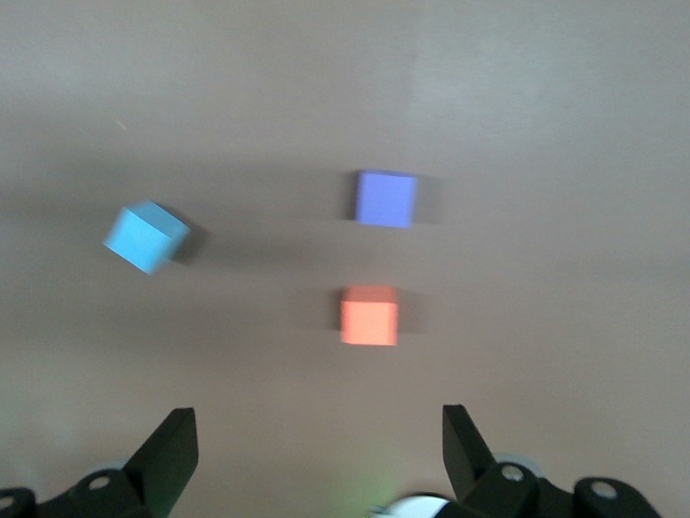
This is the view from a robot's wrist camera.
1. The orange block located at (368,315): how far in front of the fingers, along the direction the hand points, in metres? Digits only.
0.367
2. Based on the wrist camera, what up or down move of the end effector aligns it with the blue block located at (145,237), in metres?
0.046 up
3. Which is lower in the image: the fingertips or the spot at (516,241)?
The fingertips.
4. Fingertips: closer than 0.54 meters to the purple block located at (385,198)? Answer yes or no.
Yes.
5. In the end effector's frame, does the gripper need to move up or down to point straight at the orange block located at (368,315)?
down
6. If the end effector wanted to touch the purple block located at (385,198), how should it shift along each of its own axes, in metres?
0.058 right, 0.094 up, 0.336 forward
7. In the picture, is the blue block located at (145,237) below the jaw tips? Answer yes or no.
No.
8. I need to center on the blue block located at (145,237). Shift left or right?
left
